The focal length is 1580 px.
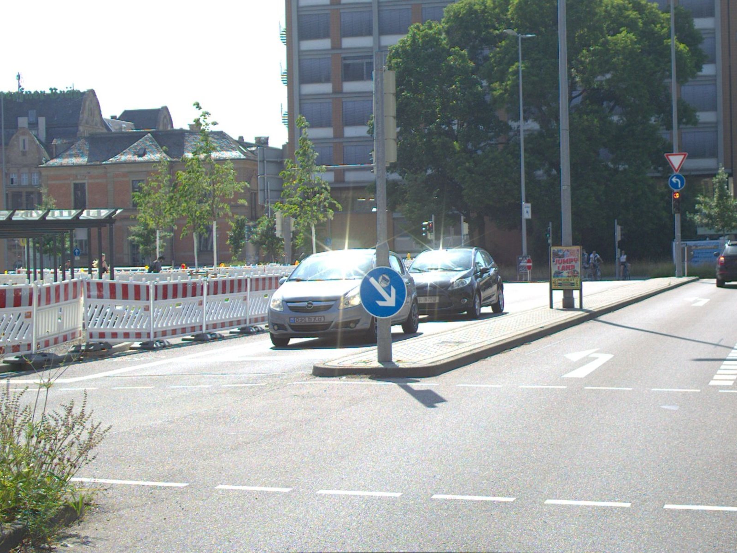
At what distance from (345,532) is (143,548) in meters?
1.12

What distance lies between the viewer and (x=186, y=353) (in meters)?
23.7

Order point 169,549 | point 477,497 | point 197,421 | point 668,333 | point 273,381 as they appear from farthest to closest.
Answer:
point 668,333 → point 273,381 → point 197,421 → point 477,497 → point 169,549

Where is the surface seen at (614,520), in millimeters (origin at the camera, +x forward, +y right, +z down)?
(8861, 1385, 1361)

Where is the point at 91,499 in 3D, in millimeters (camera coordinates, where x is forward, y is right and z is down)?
(8907, -1558, 1247)

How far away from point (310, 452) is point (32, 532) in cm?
401

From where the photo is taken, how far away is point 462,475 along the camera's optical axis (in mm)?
10508

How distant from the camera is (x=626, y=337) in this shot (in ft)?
80.8

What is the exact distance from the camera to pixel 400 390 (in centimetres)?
1629

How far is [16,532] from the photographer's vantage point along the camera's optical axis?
780 centimetres

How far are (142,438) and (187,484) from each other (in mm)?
2395

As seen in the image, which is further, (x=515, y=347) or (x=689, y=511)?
(x=515, y=347)

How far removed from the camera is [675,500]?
9471 mm

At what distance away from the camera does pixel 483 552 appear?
7.77m

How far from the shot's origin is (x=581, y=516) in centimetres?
884

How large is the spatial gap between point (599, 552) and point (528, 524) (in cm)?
83

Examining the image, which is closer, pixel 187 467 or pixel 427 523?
pixel 427 523

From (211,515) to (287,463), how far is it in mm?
2205

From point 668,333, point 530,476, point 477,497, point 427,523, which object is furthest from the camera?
point 668,333

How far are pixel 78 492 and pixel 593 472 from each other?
3538 millimetres

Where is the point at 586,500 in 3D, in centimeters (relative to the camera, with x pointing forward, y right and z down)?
(949, 131, 134)

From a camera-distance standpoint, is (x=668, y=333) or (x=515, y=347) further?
(x=668, y=333)

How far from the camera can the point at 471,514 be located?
9.02 m
